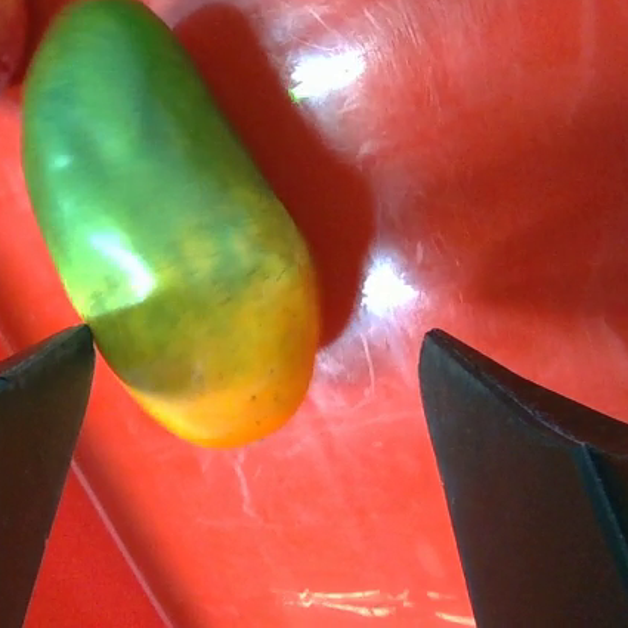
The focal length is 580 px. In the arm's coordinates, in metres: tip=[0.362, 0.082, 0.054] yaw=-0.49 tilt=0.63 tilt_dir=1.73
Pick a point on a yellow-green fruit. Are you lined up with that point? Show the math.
Yellow-green fruit: at (181, 257)
Where the gripper would land if lowered vertically: (252, 342)
Gap right in the image ≈ -0.010 m
Gap up in the image ≈ 0.027 m
Image right, in the arm's axes = (cos(yaw), sin(yaw)) = (cos(-0.49), sin(-0.49)) = (0.882, -0.471)
Image up, in the arm's axes = (-sin(yaw), cos(yaw)) = (0.471, 0.882)
Move = gap right · image right + gap up · image up = -0.010 · (0.882, -0.471) + 0.027 · (0.471, 0.882) = (0.004, 0.029) m
Goal = tip + move = (0.362, 0.082) + (0.004, 0.029) = (0.366, 0.111) m
Length of the move = √(0.004² + 0.029²) = 0.029 m
Lined up (within 0.02 m)? 0.029 ≥ 0.02, so no
